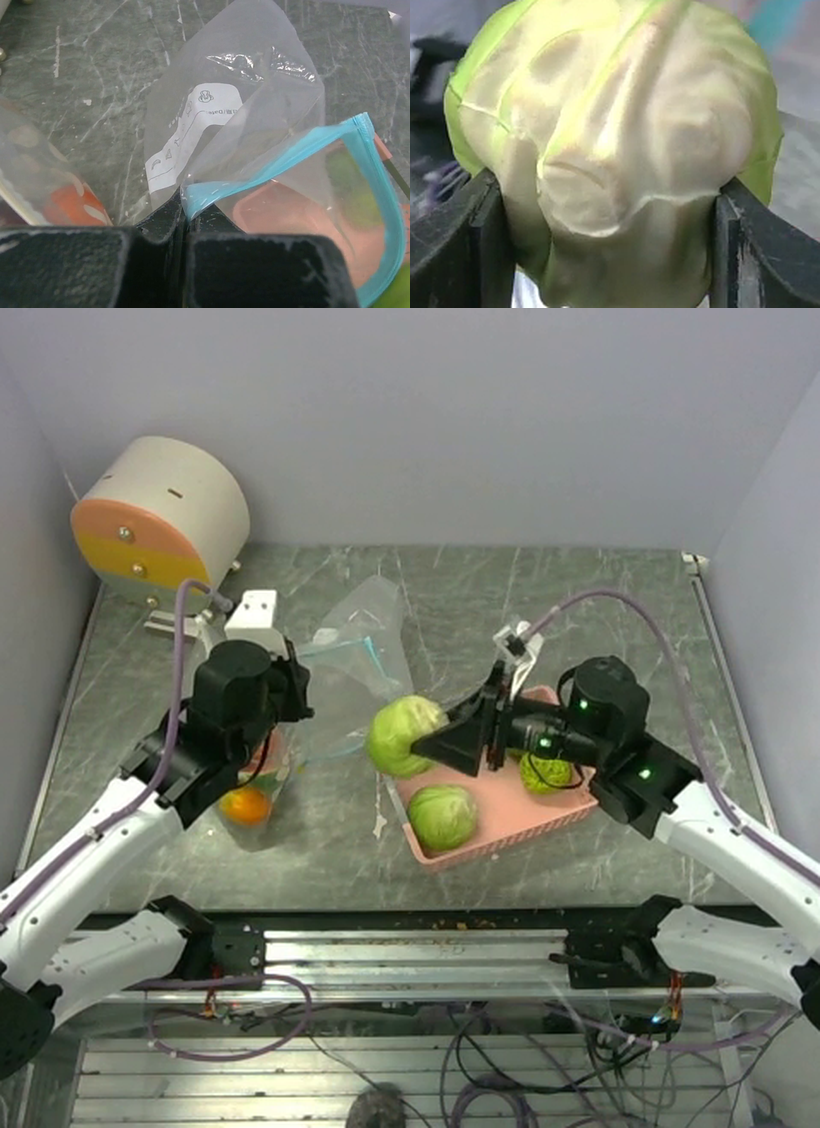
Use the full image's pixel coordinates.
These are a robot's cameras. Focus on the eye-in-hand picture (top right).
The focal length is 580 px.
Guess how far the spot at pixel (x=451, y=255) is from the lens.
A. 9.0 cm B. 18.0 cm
A.
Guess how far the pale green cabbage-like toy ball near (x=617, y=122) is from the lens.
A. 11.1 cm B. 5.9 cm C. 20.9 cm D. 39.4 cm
A.
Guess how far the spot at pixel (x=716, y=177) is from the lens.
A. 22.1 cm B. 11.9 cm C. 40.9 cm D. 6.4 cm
B.
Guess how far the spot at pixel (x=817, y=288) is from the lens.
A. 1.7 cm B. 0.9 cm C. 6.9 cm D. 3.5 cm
C.
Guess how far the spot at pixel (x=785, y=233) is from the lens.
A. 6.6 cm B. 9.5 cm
B.
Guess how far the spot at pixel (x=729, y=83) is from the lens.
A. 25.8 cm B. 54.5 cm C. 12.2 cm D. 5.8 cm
C.
